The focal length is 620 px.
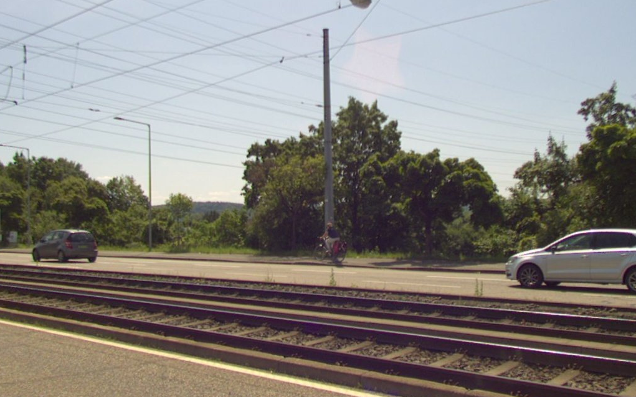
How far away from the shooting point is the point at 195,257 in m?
34.6

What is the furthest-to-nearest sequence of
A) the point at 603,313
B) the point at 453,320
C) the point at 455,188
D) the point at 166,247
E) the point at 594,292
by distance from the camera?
1. the point at 166,247
2. the point at 455,188
3. the point at 594,292
4. the point at 603,313
5. the point at 453,320

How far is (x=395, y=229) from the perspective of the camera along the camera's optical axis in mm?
37308

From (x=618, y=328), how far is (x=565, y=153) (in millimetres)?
19051

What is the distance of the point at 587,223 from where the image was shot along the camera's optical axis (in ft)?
78.3

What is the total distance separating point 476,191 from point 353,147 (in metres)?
9.36

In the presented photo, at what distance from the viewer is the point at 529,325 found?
8507mm

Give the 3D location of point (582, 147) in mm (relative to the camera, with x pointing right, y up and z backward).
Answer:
(11091, 2048, -26457)

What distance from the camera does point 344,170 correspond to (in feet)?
118

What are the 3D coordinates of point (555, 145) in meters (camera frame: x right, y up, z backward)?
(9.97, 2.17, -26.47)

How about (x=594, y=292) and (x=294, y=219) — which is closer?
(x=594, y=292)

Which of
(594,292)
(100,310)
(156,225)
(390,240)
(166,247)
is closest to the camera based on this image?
(100,310)

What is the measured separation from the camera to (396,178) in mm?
28043

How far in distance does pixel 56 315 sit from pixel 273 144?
2922 centimetres

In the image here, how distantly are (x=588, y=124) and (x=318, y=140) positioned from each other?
15.6m

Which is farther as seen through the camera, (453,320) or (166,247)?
(166,247)

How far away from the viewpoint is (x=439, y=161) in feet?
85.4

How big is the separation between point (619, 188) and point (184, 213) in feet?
86.3

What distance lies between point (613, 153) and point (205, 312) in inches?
642

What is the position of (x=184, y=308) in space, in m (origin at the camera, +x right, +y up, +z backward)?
(-2.40, -1.93, -11.01)

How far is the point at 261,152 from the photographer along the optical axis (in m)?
39.9

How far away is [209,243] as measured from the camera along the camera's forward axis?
127 ft

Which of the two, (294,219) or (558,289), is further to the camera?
(294,219)
